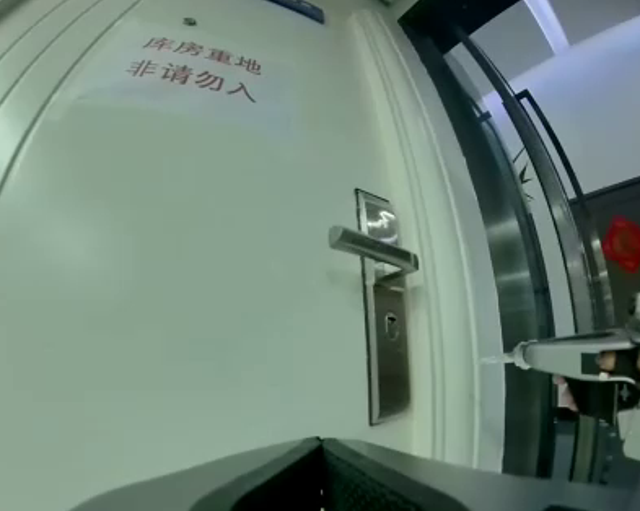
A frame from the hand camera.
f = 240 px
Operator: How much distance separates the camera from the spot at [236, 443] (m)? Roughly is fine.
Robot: around 0.18 metres
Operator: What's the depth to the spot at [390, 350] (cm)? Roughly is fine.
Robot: around 30 centimetres
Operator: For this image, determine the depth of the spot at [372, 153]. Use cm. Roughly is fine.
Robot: around 45 centimetres
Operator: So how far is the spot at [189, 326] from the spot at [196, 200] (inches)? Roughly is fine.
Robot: around 5 inches
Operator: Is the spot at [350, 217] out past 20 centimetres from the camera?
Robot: yes
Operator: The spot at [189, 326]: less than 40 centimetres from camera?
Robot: yes
